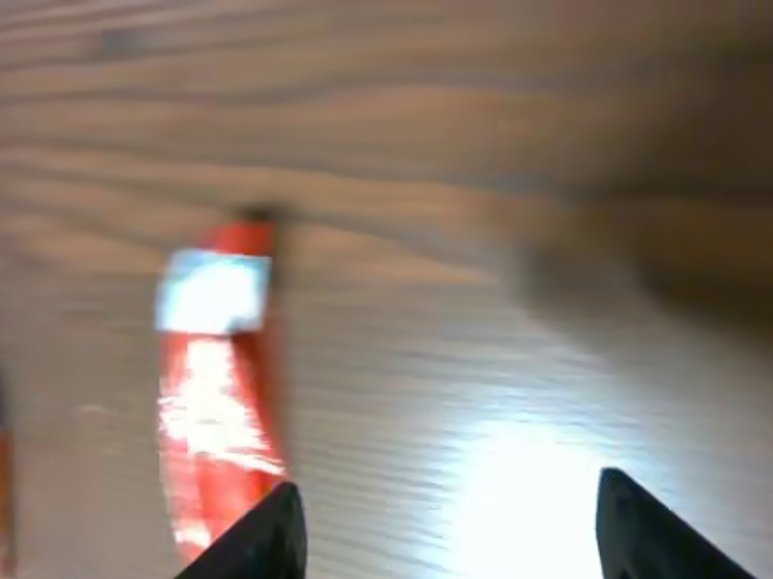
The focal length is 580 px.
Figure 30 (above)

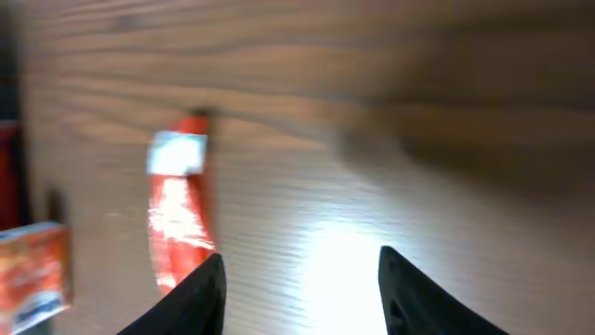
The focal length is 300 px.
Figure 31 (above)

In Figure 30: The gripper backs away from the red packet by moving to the right.
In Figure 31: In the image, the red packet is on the left.
